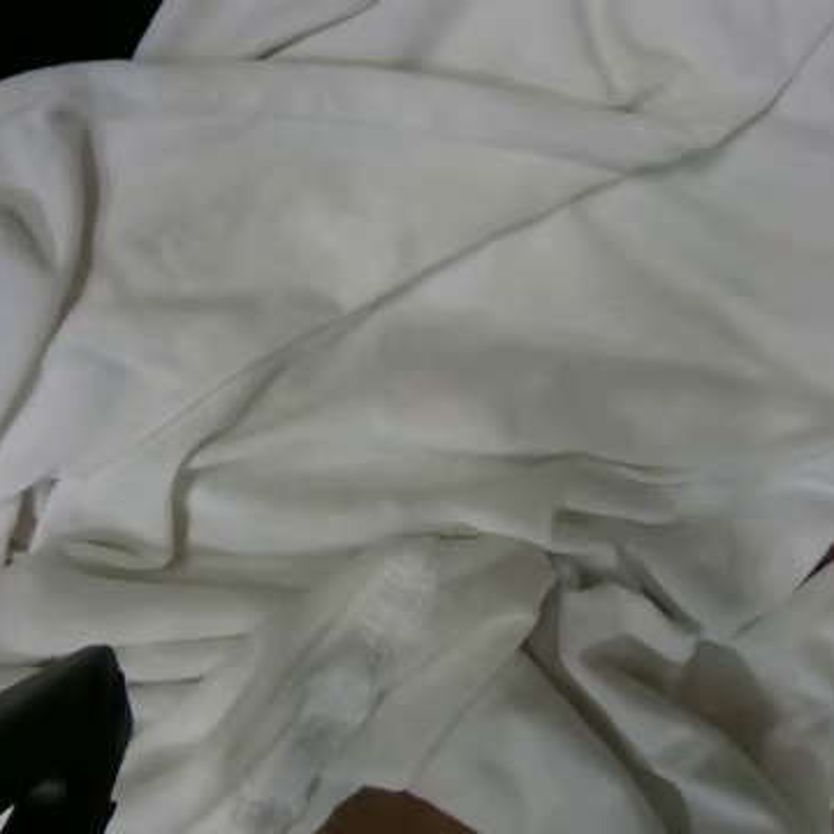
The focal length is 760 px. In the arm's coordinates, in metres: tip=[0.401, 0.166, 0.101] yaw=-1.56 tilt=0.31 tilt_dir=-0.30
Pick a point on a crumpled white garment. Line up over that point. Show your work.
Crumpled white garment: pixel (448, 348)
Where the gripper would land: (459, 509)
Offset right in the image ≈ -0.002 m
Offset up in the image ≈ 0.035 m
Image right, in the arm's axes = (cos(yaw), sin(yaw)) = (cos(-1.56), sin(-1.56)) = (0.011, -1.000)
Image up, in the arm's axes = (-sin(yaw), cos(yaw)) = (1.000, 0.011)
Move = offset right × image right + offset up × image up = -0.002 × (0.011, -1.000) + 0.035 × (1.000, 0.011) = (0.035, 0.002) m
Goal = tip + move = (0.401, 0.166) + (0.035, 0.002) = (0.436, 0.168) m
Distance to move = √(0.035² + 0.002²) = 0.035 m
Lined up before moving (within 0.02 m)? 0.035 ≥ 0.02, so no
